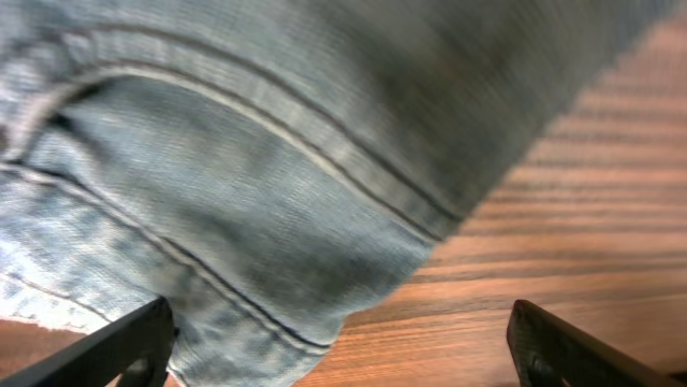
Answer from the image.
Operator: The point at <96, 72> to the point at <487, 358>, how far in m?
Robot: 0.196 meters
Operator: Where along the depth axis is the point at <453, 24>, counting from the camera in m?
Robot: 0.084 meters
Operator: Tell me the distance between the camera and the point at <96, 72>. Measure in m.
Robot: 0.079 meters
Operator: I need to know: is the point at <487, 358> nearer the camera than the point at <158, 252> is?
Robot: no
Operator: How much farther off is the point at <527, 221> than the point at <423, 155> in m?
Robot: 0.023 meters
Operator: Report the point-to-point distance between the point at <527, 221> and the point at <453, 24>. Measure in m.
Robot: 0.077 meters
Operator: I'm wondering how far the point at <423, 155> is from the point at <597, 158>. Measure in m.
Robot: 0.063 meters
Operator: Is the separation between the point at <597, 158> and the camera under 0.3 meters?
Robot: yes
